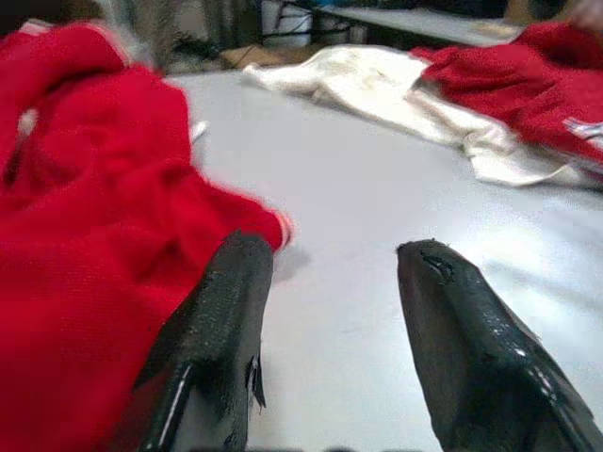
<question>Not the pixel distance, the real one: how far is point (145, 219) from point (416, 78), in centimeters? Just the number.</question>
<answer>41.4</answer>
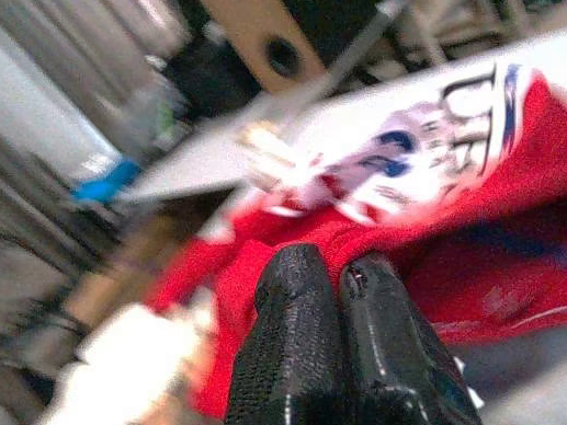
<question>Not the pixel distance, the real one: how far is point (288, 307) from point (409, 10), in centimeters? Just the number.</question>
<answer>114.3</answer>
